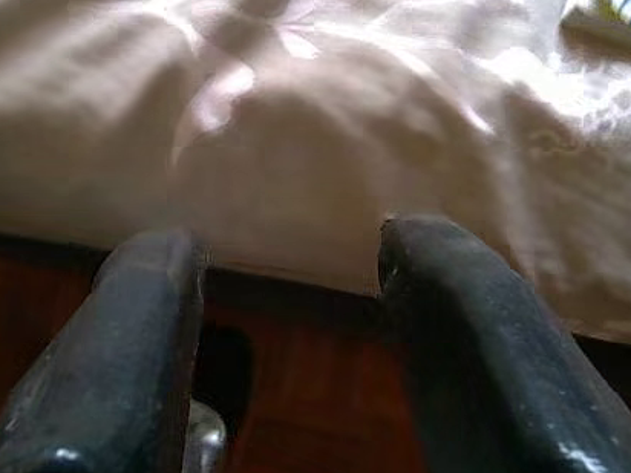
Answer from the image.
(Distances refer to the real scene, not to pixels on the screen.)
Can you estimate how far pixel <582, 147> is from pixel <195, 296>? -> The distance is about 0.225 m.
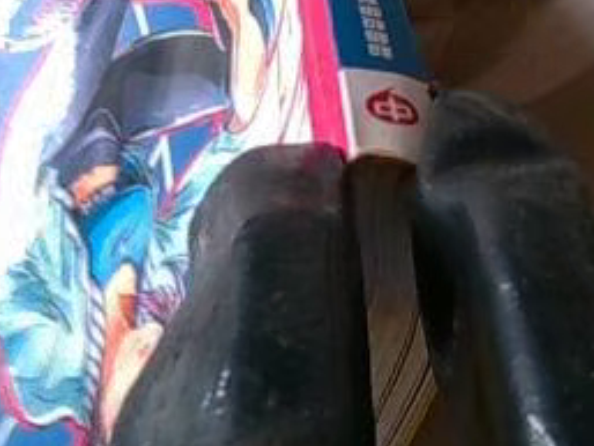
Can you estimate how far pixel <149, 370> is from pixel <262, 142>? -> The distance is about 0.078 m.
